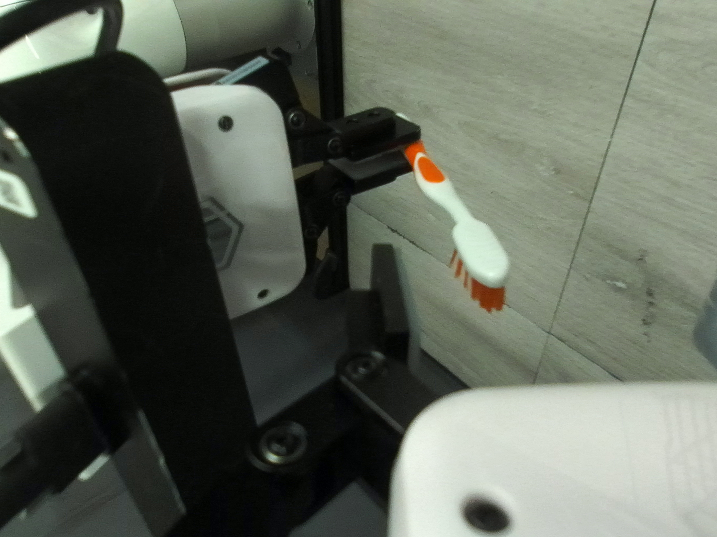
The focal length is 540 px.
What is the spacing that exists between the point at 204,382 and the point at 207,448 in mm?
22

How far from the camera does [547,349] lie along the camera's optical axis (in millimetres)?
524

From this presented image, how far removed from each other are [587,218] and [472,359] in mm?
245

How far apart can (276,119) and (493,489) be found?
0.170 metres

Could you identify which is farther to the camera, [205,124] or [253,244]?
[253,244]

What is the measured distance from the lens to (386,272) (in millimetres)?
129

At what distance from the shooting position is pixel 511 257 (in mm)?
507

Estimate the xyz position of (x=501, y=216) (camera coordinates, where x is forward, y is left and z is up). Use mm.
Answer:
(496, -129, 47)

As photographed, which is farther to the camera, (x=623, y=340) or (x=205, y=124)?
(x=623, y=340)

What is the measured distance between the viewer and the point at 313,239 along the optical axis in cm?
28.9

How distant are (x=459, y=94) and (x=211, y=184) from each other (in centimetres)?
32.4

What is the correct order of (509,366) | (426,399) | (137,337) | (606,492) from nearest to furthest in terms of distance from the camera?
(606,492)
(426,399)
(137,337)
(509,366)

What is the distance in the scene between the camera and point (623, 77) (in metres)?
0.361

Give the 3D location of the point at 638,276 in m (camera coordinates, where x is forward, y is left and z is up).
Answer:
(0.416, -0.211, -0.006)

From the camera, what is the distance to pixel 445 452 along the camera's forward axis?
0.074 meters

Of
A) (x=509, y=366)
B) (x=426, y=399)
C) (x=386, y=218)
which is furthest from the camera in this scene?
(x=386, y=218)

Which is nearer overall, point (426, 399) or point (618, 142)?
point (426, 399)

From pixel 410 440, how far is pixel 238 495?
0.110ft

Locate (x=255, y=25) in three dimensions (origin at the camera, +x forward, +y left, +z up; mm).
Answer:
(543, 105, 248)

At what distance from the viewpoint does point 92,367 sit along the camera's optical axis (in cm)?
13.2

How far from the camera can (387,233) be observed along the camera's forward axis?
0.644 meters

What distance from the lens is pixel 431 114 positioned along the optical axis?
506mm
